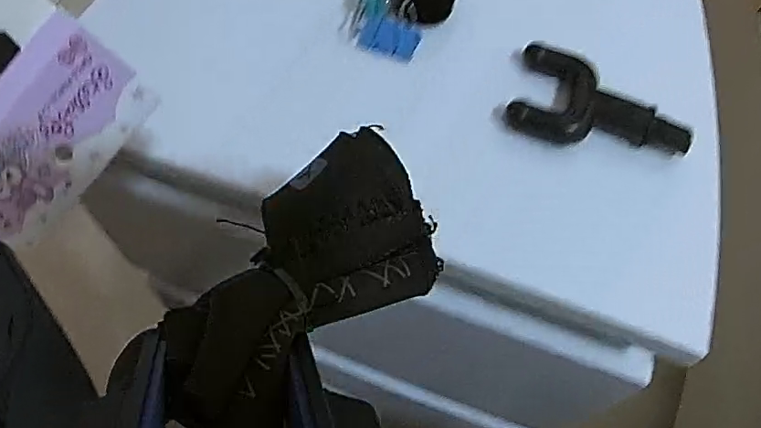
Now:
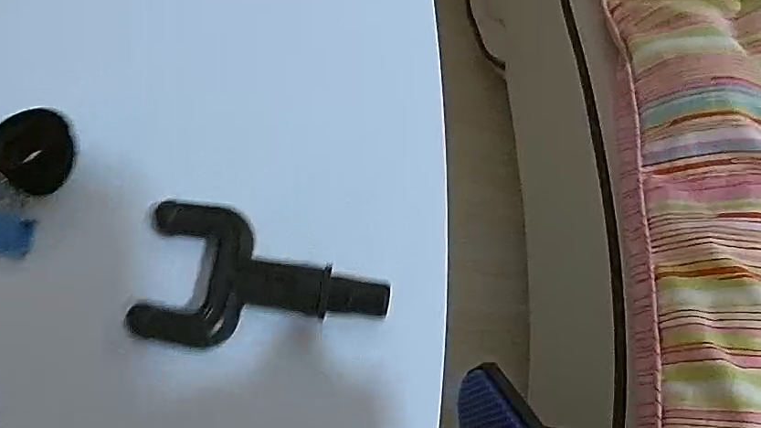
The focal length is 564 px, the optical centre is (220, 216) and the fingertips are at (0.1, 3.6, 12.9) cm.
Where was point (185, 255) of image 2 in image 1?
[544, 86]
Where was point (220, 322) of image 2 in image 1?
[577, 125]
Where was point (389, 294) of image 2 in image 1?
[690, 139]
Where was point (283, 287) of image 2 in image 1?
[624, 111]
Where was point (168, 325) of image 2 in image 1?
[538, 120]
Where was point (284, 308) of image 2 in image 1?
[617, 135]
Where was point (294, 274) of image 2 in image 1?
[630, 108]
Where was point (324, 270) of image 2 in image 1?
[651, 110]
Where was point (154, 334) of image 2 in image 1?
[525, 128]
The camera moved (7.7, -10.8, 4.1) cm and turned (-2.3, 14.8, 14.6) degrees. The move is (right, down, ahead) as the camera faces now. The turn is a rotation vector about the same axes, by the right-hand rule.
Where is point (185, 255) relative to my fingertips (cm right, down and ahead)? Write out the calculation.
Same point in image 1: (544, 86)
Lens distortion: too large to triangulate
Depth by eye: about 19.8 cm
Right of the camera = (x - centre x) * depth / focal length = (185 - 220) * 19.8 / 564 = -1.2 cm
Down from the camera = (y - centre y) * depth / focal length = (255 - 216) * 19.8 / 564 = 1.4 cm
Offset = (right, down, depth) - fingertips = (-1.2, 1.4, 19.8) - (0.1, 3.6, 12.9) = (-1.3, -2.2, 6.9) cm
Between the fingers? no
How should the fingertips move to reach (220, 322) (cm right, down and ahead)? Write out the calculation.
Same point in image 1: (577, 125)
Lens distortion: too large to triangulate
Depth by eye: about 17.4 cm
Right of the camera = (x - centre x) * depth / focal length = (220 - 220) * 17.4 / 564 = 0.0 cm
Down from the camera = (y - centre y) * depth / focal length = (322 - 216) * 17.4 / 564 = 3.3 cm
Offset = (right, down, depth) - fingertips = (0.0, 3.3, 17.4) - (0.1, 3.6, 12.9) = (-0.1, -0.3, 4.5) cm
Between the fingers? no
